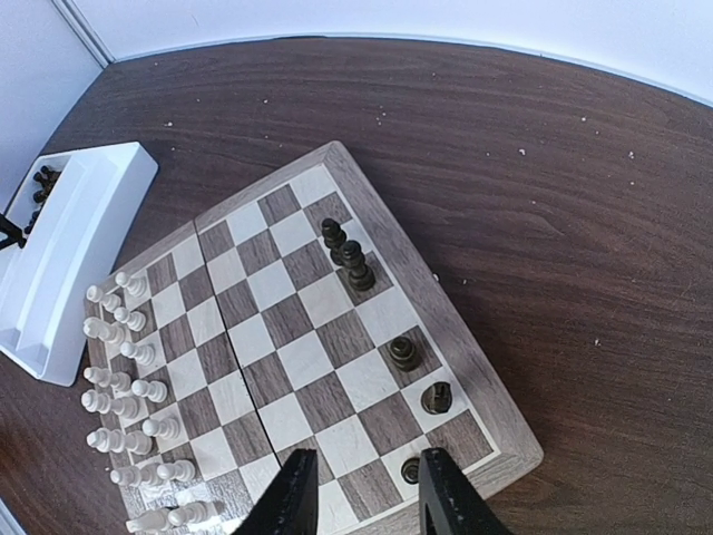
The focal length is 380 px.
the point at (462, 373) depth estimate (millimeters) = 215
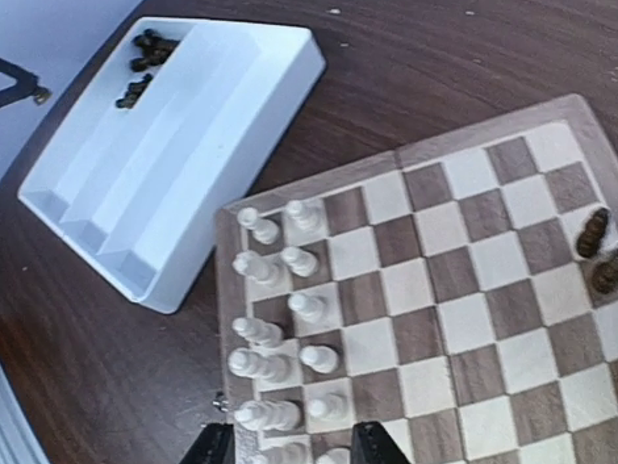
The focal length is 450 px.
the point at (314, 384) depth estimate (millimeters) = 257
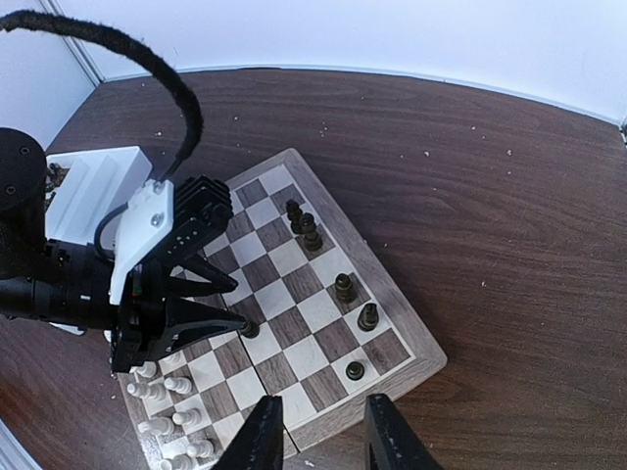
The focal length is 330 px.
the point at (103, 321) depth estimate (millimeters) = 178
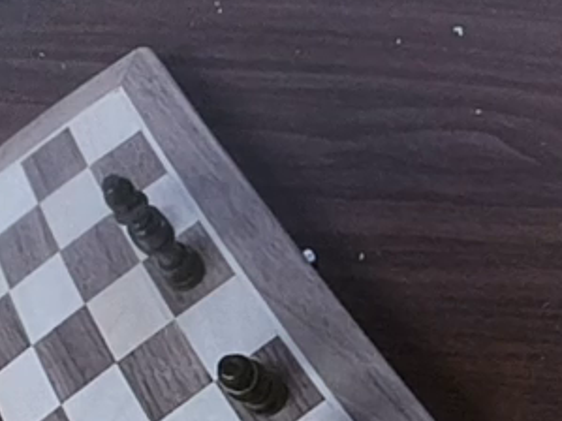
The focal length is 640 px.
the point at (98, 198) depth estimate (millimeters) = 283
